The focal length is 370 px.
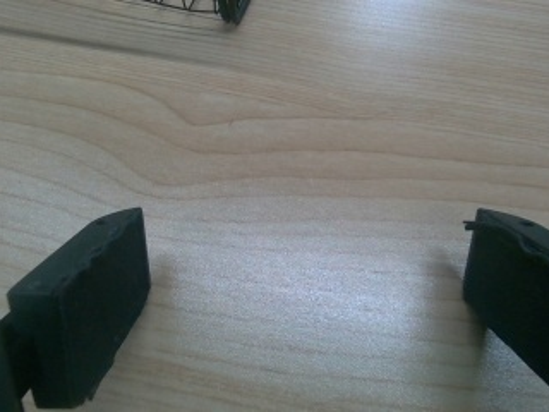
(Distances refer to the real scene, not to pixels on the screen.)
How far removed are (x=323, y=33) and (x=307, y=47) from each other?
0.034ft

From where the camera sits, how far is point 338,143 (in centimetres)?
12.5

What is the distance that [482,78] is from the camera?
5.46 inches

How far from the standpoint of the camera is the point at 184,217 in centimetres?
11.3

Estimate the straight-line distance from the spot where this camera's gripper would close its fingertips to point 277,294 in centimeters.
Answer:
2.2

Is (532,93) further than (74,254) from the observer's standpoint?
Yes

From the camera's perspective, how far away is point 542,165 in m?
0.121

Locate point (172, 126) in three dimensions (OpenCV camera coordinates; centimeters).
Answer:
(-3.5, -2.8, 12.9)

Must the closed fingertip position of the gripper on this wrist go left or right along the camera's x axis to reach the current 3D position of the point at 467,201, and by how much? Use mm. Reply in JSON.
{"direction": "right", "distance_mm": 51}

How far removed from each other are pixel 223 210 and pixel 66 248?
0.050 meters

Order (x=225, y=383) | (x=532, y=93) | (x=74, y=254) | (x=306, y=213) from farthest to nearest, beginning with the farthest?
(x=532, y=93)
(x=306, y=213)
(x=225, y=383)
(x=74, y=254)

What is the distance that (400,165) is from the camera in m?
0.121

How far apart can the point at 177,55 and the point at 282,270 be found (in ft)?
0.312

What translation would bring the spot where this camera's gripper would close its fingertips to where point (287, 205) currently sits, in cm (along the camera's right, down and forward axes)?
(-0.5, -0.7, 0.2)

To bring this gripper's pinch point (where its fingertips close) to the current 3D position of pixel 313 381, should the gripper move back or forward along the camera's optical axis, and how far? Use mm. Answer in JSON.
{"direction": "back", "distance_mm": 20}

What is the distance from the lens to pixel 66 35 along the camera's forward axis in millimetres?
150

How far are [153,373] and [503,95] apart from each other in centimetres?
14.6

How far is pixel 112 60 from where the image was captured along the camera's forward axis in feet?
0.471

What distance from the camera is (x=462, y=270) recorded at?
106 mm

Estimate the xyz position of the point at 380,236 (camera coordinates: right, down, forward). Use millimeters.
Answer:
(31, 9, 110)

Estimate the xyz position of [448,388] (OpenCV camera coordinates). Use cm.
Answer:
(4.3, 4.5, 9.2)

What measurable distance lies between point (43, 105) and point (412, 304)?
140mm

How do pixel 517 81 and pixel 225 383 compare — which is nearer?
pixel 225 383

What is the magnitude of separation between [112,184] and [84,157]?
0.051ft

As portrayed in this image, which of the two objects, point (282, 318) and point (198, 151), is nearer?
point (282, 318)

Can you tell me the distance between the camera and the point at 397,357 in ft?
0.311

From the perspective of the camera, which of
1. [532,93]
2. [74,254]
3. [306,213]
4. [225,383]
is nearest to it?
[74,254]
